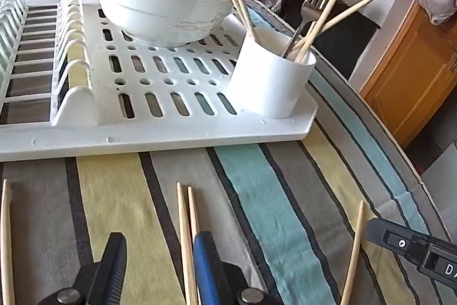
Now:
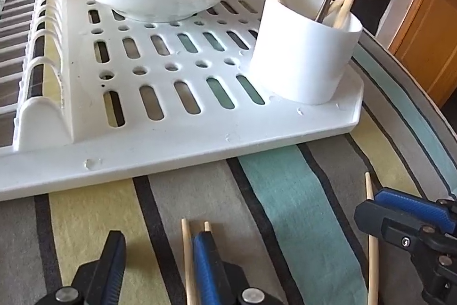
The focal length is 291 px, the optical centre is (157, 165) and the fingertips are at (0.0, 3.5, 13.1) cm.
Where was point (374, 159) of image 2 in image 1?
[321, 162]
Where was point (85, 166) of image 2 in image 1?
[107, 141]
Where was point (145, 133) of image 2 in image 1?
[150, 125]
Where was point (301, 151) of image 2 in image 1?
[261, 148]
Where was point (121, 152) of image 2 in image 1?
[132, 134]
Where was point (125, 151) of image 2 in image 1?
[135, 134]
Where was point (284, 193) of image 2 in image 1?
[247, 176]
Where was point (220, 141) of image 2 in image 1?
[203, 135]
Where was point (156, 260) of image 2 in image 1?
[155, 211]
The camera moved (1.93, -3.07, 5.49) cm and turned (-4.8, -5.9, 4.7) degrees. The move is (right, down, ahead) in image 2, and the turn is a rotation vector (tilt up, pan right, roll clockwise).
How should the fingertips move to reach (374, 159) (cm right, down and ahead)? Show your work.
In image 1: (321, 162)
Lens distortion: large, but it mostly cancels out here
With the camera's turn undone = (321, 162) rotated by (4.8, 5.9, -4.7) degrees = (362, 121)
Shift in y = 121 - 159 = -38 px
Pixels from centre = 121 - 165 = -44 px
Depth = (focal length * move down - pixels from centre * move ahead) / shift = (291 * (-3.07) - (-44) * 5.49) / (-38) = (-893.37 - (-241.56)) / (-38) = -651.81 / (-38) = 17.2 cm
Right of the camera: about 16.2 cm
Down from the camera: about -0.5 cm
Offset = (right, down, depth) - fingertips = (16.2, -0.5, 17.2) - (0.0, 3.5, 13.1) = (16.2, -4.0, 4.1) cm
Between the fingers? no
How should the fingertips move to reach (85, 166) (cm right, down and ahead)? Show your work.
In image 1: (107, 141)
Lens distortion: small
With the camera's turn undone = (107, 141) rotated by (4.8, 5.9, -4.7) degrees = (134, 120)
Shift in x = 134 - 85 = 49 px
Pixels from centre = 134 - 157 = -23 px
Depth = (focal length * move right - pixels from centre * move ahead) / shift = (291 * 1.93 - (-23) * 5.49) / 49 = (561.63 - (-126.27)) / 49 = 687.9 / 49 = 14.0 cm
Right of the camera = (x - centre x) * depth / focal length = (85 - 157) * 14.0 / 291 = -3.5 cm
Down from the camera = (y - centre y) * depth / focal length = (166 - 165) * 14.0 / 291 = 0.0 cm
Offset = (right, down, depth) - fingertips = (-3.5, 0.0, 14.0) - (0.0, 3.5, 13.1) = (-3.5, -3.5, 0.9) cm
Between the fingers? no
